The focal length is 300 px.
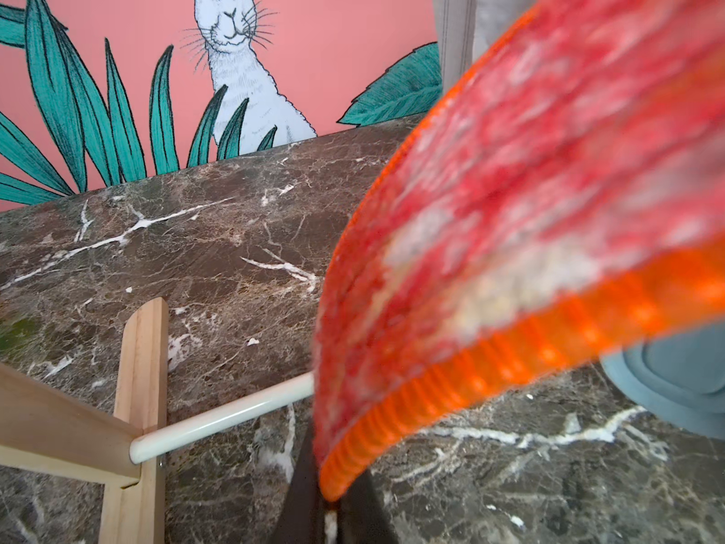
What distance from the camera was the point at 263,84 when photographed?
0.367 metres

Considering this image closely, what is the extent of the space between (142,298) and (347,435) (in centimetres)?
27.6

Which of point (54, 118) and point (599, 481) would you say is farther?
point (54, 118)

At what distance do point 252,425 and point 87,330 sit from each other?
0.171m

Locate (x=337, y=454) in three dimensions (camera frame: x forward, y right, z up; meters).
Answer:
(0.063, -0.006, -0.035)

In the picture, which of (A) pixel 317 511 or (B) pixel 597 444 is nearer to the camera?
(A) pixel 317 511

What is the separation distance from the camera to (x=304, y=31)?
0.346m

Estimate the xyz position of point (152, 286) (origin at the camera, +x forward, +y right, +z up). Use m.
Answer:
(0.263, -0.195, -0.012)

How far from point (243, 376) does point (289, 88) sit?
337 mm

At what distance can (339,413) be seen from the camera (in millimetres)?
64

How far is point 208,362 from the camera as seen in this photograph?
22.4 centimetres

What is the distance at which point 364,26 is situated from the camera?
0.366 metres

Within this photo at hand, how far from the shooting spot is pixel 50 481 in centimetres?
17.7

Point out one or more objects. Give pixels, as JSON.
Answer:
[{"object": "blue-grey insole", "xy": [703, 386]}]

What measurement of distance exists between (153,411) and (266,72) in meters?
0.360

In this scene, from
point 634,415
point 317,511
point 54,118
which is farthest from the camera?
point 54,118

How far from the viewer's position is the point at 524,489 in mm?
185

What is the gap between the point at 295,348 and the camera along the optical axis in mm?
231
